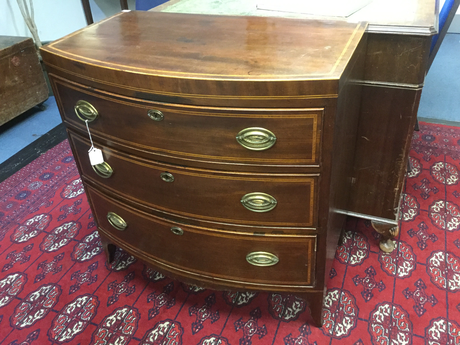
(1) How much distance separates the camera from the top drawer near (196, 129)? [m]
Solution: 1.62m
(2) Report the depth value at the middle drawer near (204, 191). [m]
Solution: 1.74m
(3) How far away does the polished wooden top near (214, 45) sit from the point where this was shot? [m]
Solution: 1.72m
(4) I need to know if the tag string is closer than 0.9m to the camera.
Solution: nope
(5) How long would a straight line from the polished wooden top near (214, 45) to the middle drawer near (204, 191) be? [m]
Solution: 0.44m
